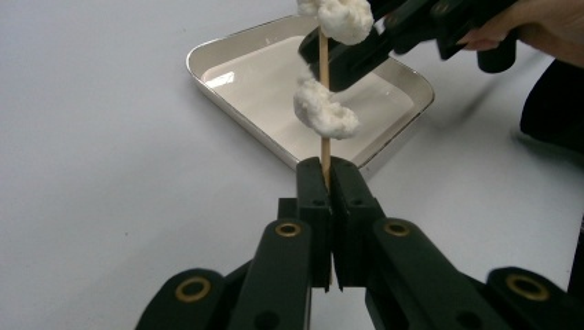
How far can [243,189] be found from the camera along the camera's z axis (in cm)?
17.2

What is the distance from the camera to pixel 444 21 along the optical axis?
5.37 inches

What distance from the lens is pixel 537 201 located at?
0.20 meters

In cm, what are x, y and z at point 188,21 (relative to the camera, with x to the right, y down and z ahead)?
(-9.7, -13.4, 27.7)

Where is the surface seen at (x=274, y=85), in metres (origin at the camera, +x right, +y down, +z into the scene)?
(-0.014, -0.062, 0.234)

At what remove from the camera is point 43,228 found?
0.14 m

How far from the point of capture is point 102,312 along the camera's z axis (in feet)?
0.40

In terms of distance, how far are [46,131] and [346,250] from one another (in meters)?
0.19

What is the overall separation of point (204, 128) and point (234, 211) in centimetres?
6.5

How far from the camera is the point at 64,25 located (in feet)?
0.79

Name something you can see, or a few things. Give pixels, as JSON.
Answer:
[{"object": "thin wooden skewer", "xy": [324, 70]}]

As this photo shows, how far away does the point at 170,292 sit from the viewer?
5.5 cm

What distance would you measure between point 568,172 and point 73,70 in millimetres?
375

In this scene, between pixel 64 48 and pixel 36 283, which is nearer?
pixel 36 283

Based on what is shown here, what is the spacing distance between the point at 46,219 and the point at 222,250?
0.280 feet

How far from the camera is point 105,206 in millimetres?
151

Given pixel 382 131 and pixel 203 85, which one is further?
pixel 382 131

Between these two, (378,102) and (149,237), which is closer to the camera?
(149,237)
